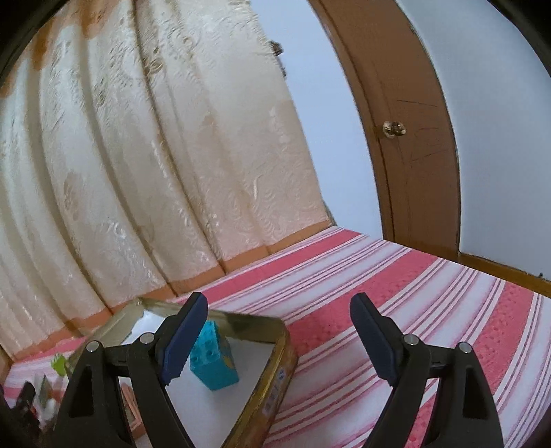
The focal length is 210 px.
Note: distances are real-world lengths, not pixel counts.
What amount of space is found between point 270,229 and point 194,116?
26.0 centimetres

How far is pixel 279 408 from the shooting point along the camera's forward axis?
14.0 cm

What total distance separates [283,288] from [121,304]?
33.2 cm

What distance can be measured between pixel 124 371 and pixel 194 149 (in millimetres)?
324

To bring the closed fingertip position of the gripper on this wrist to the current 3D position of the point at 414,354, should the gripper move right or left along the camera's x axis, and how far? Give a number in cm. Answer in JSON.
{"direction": "right", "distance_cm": 5.0}

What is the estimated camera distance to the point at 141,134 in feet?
0.884

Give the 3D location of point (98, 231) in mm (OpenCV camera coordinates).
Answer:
(-318, -11, 276)

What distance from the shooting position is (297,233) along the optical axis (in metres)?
0.457

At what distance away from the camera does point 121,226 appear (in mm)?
293

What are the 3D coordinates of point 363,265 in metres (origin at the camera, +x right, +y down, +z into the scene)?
(0.134, 0.045, 0.310)

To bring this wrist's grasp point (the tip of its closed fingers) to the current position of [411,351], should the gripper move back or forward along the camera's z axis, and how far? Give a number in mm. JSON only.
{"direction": "back", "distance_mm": 69}

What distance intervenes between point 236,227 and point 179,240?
0.108 meters

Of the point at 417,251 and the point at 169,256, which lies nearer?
the point at 417,251

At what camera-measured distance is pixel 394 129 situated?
21.67 inches

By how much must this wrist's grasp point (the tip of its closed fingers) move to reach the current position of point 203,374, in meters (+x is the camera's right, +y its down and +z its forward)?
(-0.068, 0.087, 0.024)

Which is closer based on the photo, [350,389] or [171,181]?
[350,389]

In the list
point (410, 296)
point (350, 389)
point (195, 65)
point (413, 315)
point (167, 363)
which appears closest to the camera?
point (167, 363)

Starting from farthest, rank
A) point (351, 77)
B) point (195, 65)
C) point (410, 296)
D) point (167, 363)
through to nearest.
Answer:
1. point (351, 77)
2. point (195, 65)
3. point (410, 296)
4. point (167, 363)

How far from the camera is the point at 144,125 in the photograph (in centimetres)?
26.4

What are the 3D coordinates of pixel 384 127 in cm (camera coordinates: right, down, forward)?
(35.5, -36.3, 56.8)

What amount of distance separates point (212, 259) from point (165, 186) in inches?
6.36

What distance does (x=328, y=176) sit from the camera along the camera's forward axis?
53.1cm

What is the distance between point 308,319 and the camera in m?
0.242

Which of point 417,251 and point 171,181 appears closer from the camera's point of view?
point 417,251

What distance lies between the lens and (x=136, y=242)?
31.6 cm

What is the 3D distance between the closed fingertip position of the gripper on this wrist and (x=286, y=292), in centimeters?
18.6

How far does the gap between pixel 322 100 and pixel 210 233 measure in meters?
0.448
